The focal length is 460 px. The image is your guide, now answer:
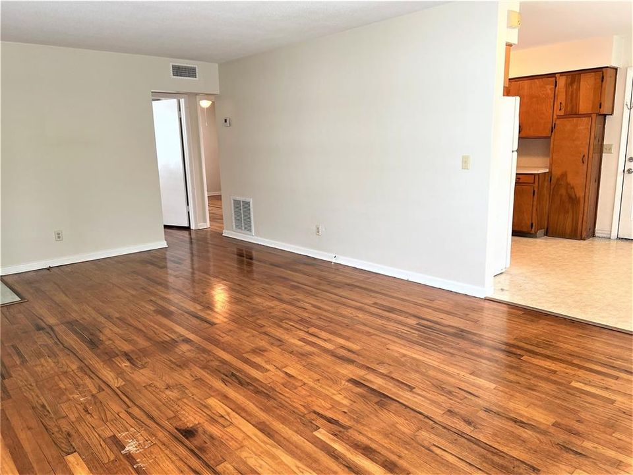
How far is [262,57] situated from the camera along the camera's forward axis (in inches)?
230

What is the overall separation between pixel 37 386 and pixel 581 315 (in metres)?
3.78

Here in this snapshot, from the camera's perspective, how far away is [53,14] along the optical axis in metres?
3.88

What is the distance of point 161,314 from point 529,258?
3.98 metres

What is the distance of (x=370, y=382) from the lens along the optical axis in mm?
2633

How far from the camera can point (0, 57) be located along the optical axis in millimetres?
4871

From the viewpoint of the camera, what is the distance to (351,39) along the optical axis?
15.4ft

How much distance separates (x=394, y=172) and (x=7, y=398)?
11.6 feet

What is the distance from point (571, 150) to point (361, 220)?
10.3ft

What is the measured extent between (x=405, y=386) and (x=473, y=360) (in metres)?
0.56

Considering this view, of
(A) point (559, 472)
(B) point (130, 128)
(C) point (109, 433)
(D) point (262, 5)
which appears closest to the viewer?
(A) point (559, 472)

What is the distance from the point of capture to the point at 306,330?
3402 mm

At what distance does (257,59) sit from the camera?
19.4 feet

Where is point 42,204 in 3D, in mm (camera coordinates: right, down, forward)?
(-3188, -380, 5309)

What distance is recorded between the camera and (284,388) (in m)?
2.60

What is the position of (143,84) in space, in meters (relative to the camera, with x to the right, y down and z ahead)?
(-2.26, -2.00, 5.95)

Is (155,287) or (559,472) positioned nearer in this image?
(559,472)

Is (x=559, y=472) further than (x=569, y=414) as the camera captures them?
No

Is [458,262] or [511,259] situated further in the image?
[511,259]

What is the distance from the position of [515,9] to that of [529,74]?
9.16ft

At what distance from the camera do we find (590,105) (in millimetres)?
5707

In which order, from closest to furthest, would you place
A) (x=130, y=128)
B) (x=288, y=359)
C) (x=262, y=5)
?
1. (x=288, y=359)
2. (x=262, y=5)
3. (x=130, y=128)

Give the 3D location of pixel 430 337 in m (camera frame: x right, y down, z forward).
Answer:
(0.81, 0.71, 3.22)
